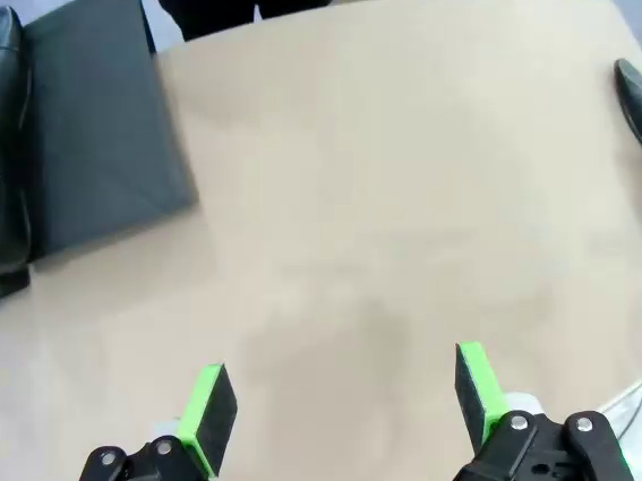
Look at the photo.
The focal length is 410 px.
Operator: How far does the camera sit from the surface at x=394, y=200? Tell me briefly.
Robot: The surface at x=394, y=200 sits 429 millimetres from the camera.
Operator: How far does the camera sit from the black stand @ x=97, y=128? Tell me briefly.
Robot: The black stand @ x=97, y=128 sits 338 millimetres from the camera.
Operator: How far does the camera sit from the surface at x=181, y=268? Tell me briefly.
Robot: The surface at x=181, y=268 sits 406 millimetres from the camera.
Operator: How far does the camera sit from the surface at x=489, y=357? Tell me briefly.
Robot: The surface at x=489, y=357 sits 410 millimetres from the camera.
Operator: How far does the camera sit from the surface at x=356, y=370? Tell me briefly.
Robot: The surface at x=356, y=370 sits 401 millimetres from the camera.
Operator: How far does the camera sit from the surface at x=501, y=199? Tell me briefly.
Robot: The surface at x=501, y=199 sits 437 millimetres from the camera.
